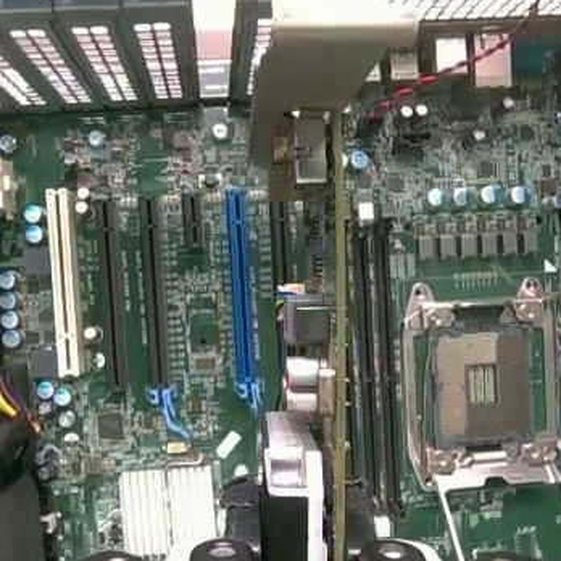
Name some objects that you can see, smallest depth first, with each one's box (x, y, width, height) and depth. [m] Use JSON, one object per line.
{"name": "white expansion slot", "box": [45, 189, 39, 188], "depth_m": 0.288}
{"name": "black memory slot", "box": [181, 193, 24, 57], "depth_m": 0.298}
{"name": "black memory slot", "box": [139, 197, 32, 190], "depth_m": 0.299}
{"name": "blue expansion slot", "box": [226, 189, 35, 224], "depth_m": 0.300}
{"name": "black memory slot", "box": [95, 200, 32, 192], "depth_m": 0.301}
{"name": "black memory slot", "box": [269, 200, 21, 87], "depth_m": 0.304}
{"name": "white heat sink", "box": [119, 464, 99, 97], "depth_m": 0.305}
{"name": "black memory slot", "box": [351, 226, 36, 280], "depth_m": 0.310}

